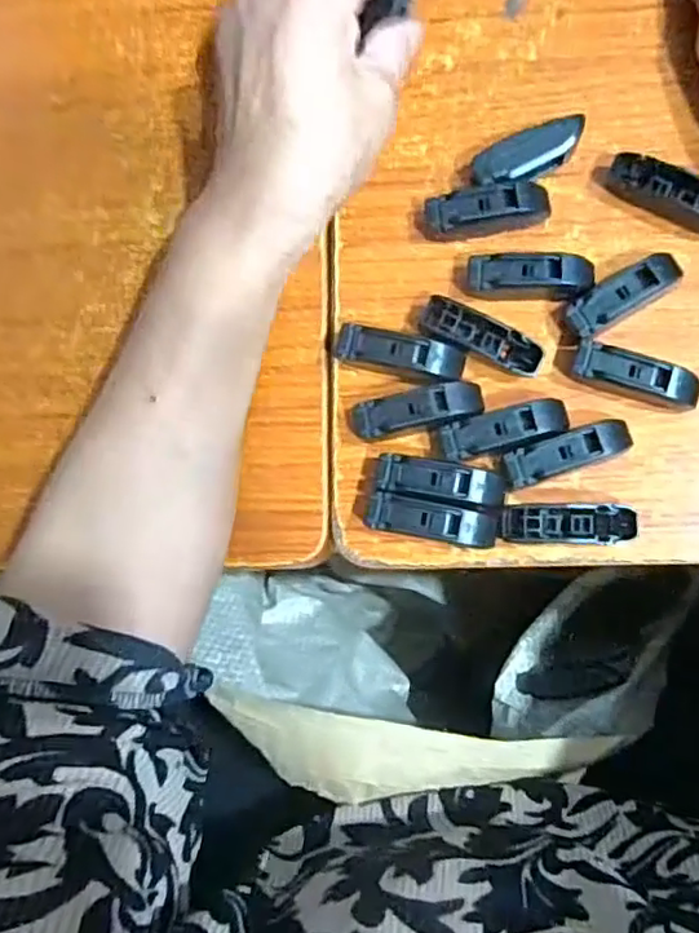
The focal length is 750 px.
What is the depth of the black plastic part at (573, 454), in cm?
32.1
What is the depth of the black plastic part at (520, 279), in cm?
33.2
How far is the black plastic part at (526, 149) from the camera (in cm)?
34.1
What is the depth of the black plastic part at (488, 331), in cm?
33.0
